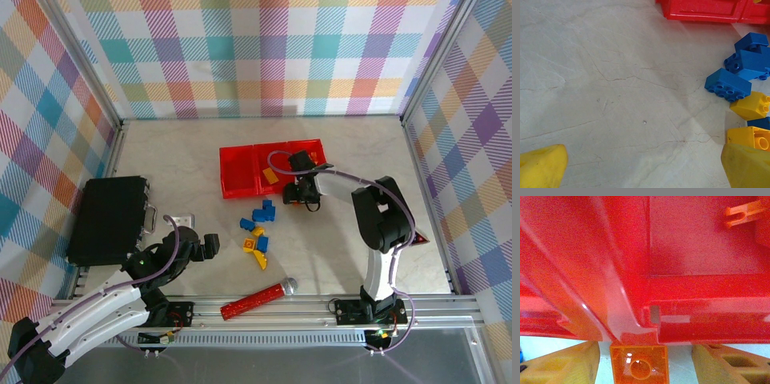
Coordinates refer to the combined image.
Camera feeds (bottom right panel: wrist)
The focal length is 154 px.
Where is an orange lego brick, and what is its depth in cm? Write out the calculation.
Location: (639, 366)
Opposite edges: (611, 364), (668, 364)
Size in pixels = 668 - 611 = 57 px
Physical size ≈ 3.0 cm
Depth = focal length · physical size / size in pixels = 154 · 3.0 / 57 = 8.1 cm
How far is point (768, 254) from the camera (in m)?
0.077
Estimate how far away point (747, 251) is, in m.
0.078
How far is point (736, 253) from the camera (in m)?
0.078
